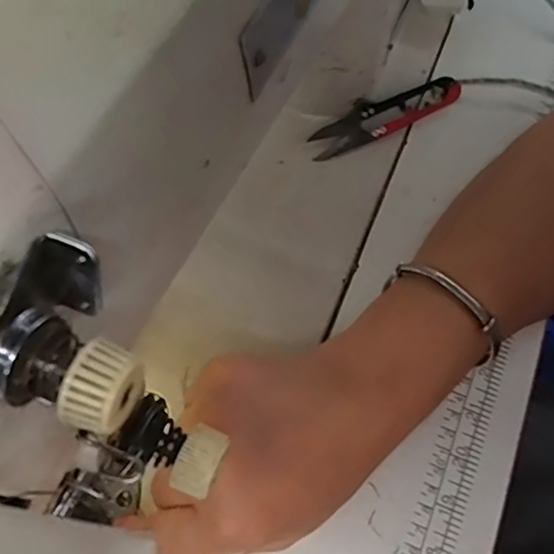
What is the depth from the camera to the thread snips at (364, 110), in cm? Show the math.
Edges: (307, 142), (455, 80)
Actual span parallel to the image plane ≈ 10.2 cm
Span in pixels = sqrt((455 - 307)^2 + (142 - 80)^2) = 160 px
Focal length ≈ 580 px
Depth = focal length * actual span / span in pixels = 580 * 10.2 / 160 = 37.0 cm
